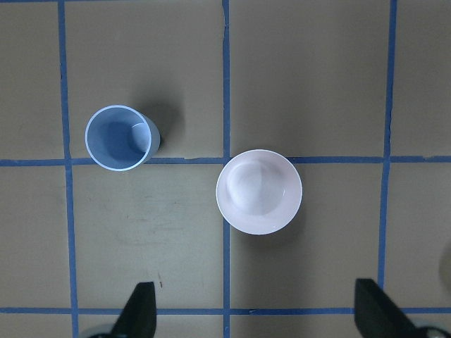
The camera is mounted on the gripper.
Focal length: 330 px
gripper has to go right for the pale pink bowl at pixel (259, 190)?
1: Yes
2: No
1: Yes

